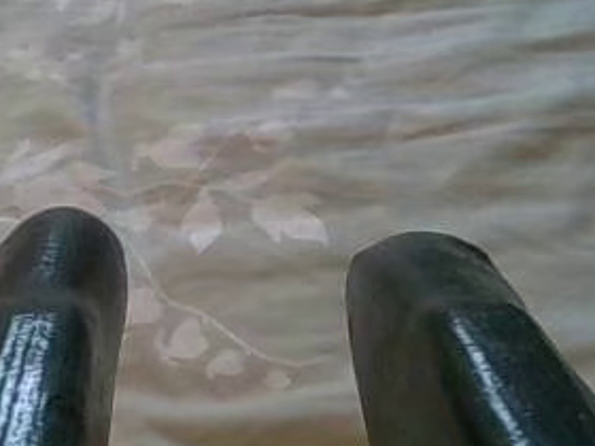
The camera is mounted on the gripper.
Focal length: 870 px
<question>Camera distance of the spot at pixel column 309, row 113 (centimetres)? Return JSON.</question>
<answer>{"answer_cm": 45.6}</answer>
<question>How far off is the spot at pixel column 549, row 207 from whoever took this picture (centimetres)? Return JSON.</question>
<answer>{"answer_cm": 41.3}</answer>
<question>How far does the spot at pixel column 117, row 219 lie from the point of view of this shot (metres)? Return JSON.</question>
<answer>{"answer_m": 0.414}</answer>
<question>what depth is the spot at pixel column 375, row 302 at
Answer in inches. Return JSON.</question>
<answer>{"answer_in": 3.7}</answer>
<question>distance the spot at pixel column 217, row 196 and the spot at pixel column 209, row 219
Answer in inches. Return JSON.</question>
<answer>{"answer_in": 0.6}</answer>
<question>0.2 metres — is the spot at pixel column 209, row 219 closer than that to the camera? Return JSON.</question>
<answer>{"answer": false}</answer>
